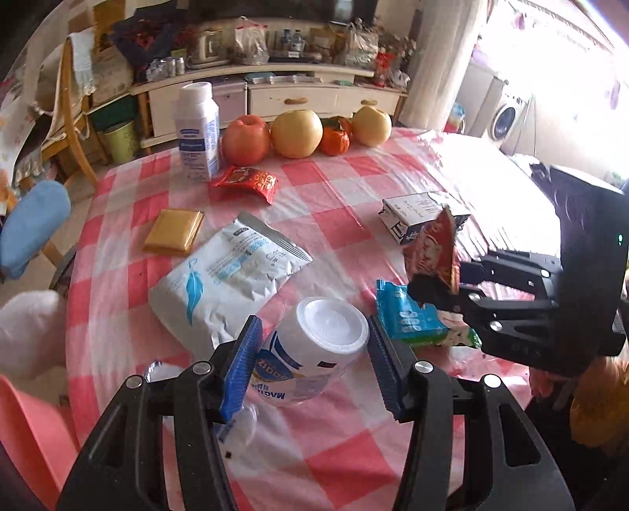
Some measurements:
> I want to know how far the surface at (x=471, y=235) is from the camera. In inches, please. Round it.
Around 12 in.
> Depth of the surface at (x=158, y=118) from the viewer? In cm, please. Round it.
Roughly 92 cm from the viewpoint.
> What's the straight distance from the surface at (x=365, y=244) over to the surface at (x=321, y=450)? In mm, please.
Somewhere around 213 mm.
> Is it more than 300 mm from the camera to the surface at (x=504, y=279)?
no
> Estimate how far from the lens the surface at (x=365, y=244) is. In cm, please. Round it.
27 cm or so.
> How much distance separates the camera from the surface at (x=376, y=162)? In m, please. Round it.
Around 0.39 m.
